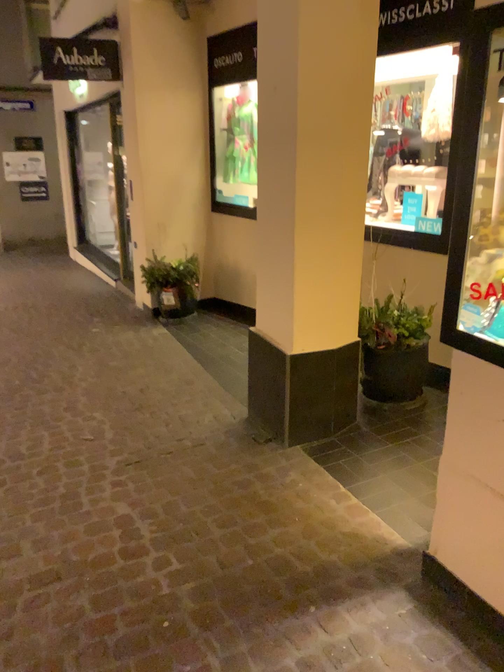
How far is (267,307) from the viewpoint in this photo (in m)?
2.88

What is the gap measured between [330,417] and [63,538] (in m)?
1.36

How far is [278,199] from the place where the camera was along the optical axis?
8.75 ft

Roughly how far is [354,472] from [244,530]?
0.63m

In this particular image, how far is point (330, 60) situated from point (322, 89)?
4.6 inches

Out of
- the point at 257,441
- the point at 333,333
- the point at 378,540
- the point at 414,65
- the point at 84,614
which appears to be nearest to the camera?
the point at 84,614

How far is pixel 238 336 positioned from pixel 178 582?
9.90 feet

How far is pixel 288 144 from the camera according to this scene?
2498 mm

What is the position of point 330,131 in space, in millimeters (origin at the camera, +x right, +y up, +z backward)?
(343, 848, -2398)

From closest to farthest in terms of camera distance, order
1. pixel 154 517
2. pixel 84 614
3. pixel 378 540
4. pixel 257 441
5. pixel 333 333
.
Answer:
pixel 84 614 < pixel 378 540 < pixel 154 517 < pixel 333 333 < pixel 257 441

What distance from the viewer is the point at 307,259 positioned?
253 centimetres

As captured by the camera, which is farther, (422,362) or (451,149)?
(422,362)

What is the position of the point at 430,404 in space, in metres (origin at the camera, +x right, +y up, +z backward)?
(1.00, -0.42, -3.10)

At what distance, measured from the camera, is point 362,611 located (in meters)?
1.74

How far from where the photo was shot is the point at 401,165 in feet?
11.6

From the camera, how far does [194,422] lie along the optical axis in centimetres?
318

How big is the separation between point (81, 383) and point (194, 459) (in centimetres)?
145

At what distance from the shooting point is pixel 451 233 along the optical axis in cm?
158

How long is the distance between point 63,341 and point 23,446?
1.97 metres

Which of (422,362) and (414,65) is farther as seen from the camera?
(414,65)

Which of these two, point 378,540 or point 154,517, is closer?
point 378,540

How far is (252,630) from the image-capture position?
5.53 ft

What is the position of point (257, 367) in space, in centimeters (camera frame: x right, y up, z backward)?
(3, -21, -300)
